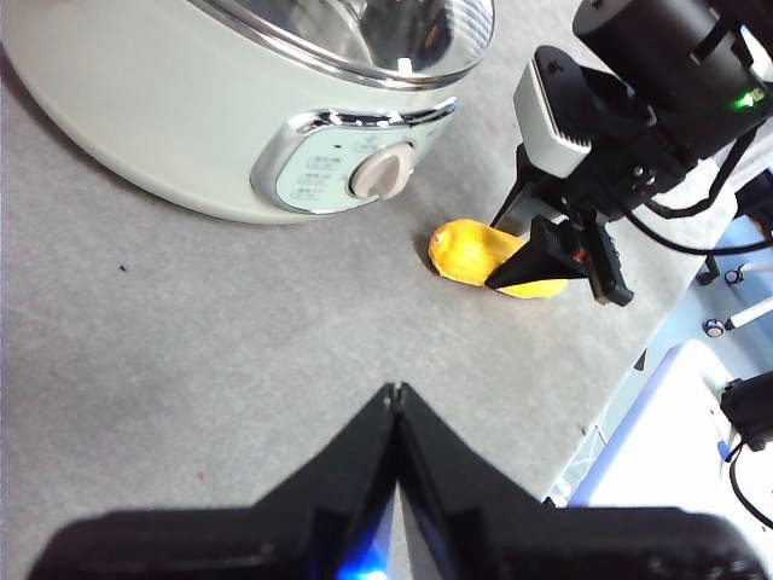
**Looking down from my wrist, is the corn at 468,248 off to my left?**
no

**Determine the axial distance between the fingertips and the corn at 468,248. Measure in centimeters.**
25.9

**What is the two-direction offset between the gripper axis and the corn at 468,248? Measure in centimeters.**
5.1 right, then 3.6 down

